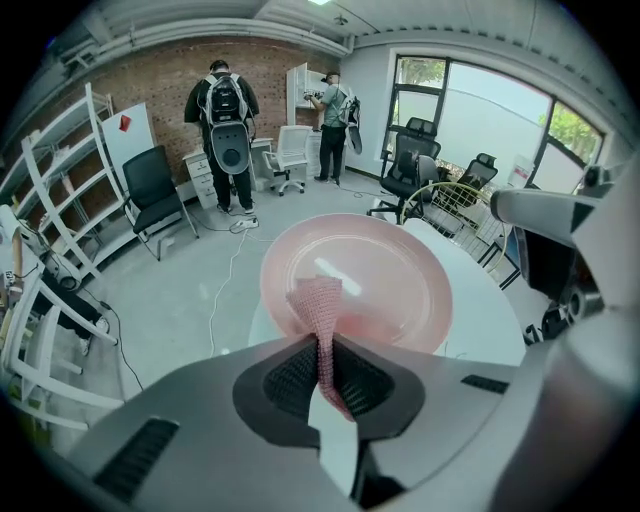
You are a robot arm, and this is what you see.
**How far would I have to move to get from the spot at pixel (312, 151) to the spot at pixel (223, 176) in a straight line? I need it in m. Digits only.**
1.45

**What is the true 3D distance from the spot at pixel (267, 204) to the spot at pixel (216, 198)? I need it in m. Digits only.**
0.75

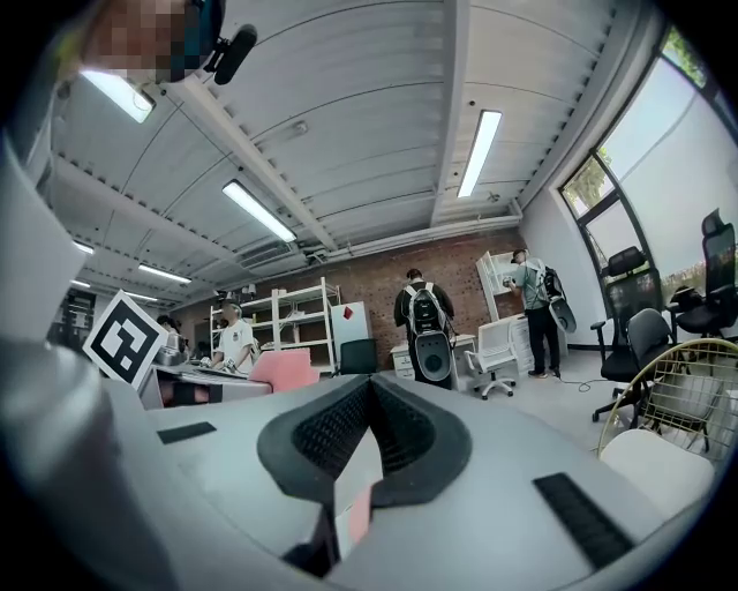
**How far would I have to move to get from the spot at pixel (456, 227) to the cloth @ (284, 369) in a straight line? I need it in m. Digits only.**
3.05

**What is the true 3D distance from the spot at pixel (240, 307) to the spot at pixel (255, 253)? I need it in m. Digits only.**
1.61

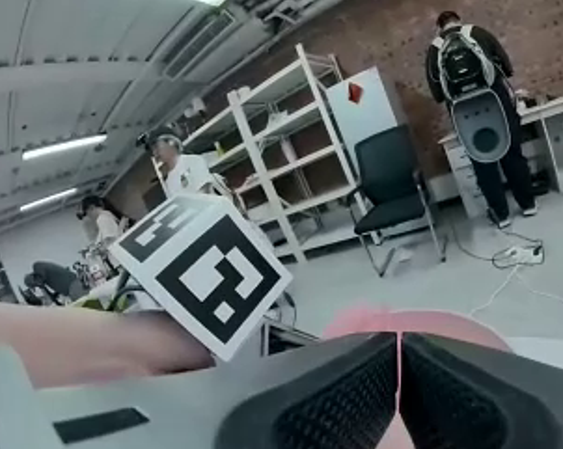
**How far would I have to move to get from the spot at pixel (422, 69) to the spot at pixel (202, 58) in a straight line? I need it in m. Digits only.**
2.40

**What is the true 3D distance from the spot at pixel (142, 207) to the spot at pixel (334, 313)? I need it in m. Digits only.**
5.22

